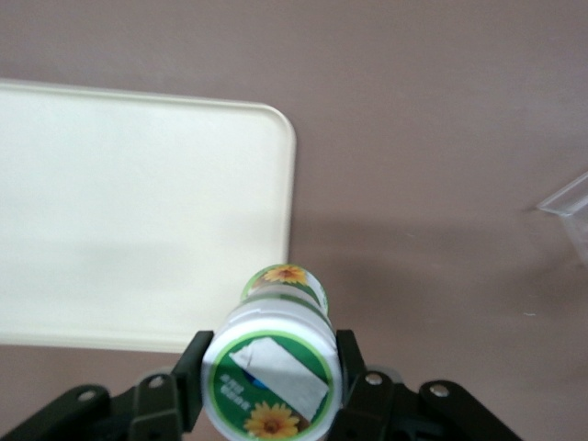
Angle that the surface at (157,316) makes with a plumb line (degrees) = 89
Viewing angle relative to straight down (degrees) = 11
